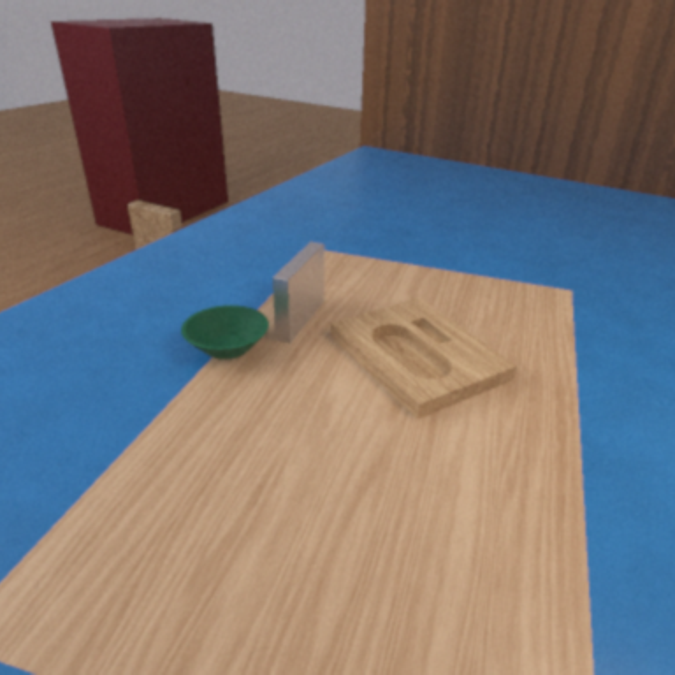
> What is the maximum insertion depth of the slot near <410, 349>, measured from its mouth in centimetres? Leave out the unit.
1.6
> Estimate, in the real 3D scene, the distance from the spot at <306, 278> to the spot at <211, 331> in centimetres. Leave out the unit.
13.2
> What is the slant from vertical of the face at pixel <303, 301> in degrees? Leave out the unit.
0
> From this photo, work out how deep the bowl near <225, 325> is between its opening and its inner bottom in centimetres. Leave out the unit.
2.8
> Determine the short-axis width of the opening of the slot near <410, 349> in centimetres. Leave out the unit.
5.3
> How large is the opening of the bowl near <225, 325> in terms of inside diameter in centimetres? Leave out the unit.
9.0
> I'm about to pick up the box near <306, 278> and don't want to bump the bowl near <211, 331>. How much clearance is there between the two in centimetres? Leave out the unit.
0.7
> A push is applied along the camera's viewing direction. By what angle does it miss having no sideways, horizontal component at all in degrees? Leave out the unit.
58
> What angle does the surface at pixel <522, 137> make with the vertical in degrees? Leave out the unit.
0
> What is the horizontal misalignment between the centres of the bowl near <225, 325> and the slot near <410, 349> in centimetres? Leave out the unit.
21.6
